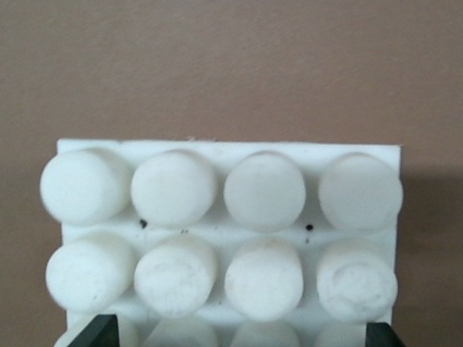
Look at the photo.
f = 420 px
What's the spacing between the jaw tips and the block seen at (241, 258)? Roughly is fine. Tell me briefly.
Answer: The block seen at (241, 258) is located 4 cm from the end effector's fingertips.
